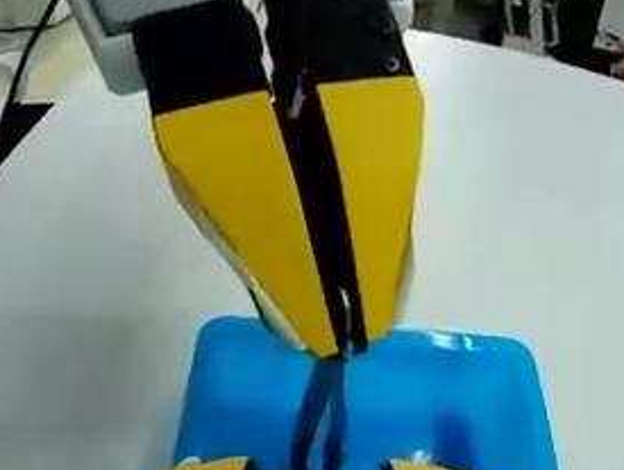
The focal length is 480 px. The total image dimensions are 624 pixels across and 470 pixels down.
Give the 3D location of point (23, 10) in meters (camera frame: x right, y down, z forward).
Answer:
(-2.005, -1.570, 2.631)

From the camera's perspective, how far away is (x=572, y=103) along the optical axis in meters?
0.493

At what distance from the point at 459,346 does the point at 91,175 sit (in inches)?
10.25

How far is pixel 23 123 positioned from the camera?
0.764m

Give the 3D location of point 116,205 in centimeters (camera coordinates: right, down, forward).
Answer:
(-12.3, -1.9, 28.4)

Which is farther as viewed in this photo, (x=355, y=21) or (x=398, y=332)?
(x=398, y=332)

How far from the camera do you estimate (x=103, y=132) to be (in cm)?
34.7

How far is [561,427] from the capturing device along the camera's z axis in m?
0.194

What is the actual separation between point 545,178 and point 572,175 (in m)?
0.034

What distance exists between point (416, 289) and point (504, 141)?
8.23 inches

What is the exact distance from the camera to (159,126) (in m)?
0.075

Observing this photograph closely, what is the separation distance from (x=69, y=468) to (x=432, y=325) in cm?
18.5

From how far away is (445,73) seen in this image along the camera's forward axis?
49.5 cm

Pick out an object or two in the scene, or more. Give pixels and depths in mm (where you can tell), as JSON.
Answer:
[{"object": "tweezers", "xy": [314, 421]}, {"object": "blue container", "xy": [504, 421], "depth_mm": 162}]

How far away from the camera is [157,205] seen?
28.7cm

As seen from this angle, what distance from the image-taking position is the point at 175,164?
0.075 metres

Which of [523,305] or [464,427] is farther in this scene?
[523,305]

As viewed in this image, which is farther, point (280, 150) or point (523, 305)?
point (523, 305)
